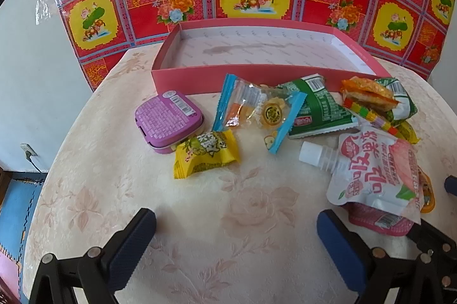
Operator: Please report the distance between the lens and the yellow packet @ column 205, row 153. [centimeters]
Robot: 11.9
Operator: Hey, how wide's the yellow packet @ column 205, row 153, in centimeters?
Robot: 2.3
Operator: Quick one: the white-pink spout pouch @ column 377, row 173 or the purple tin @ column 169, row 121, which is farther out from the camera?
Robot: purple tin
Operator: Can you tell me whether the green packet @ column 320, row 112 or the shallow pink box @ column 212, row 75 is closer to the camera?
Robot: green packet
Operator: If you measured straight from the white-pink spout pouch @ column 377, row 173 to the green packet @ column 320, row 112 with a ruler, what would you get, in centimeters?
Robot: 6.0
